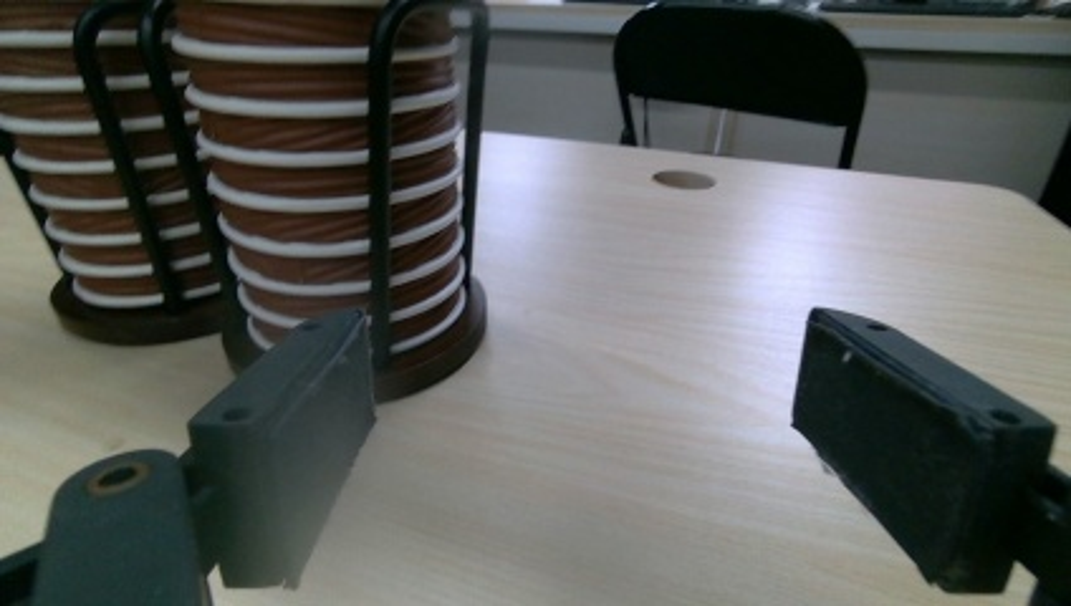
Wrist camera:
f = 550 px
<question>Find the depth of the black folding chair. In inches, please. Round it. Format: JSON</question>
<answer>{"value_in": 34}</answer>
